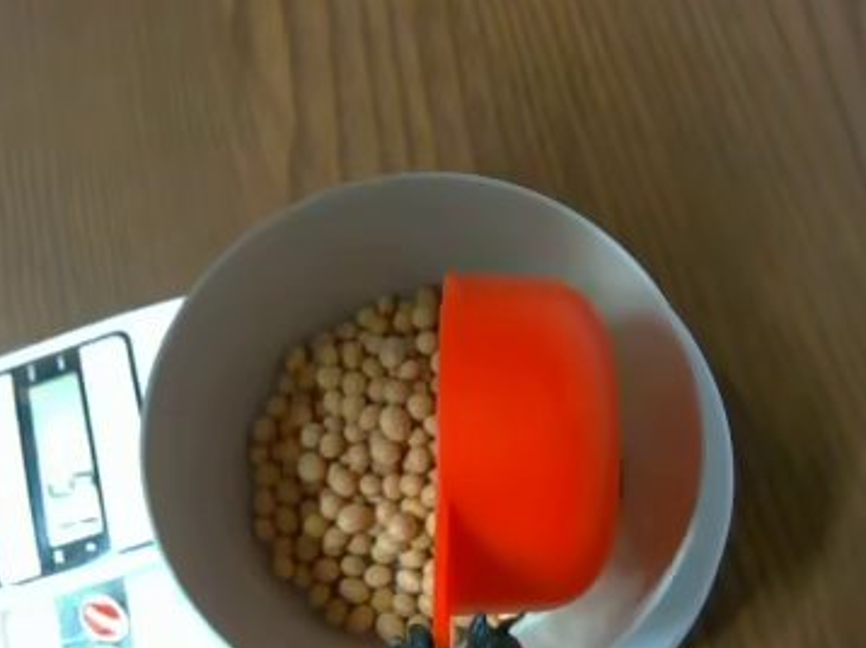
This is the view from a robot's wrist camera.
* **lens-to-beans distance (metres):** 0.20
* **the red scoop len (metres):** 0.06
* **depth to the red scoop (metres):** 0.12
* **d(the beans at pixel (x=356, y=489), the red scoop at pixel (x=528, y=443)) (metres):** 0.08
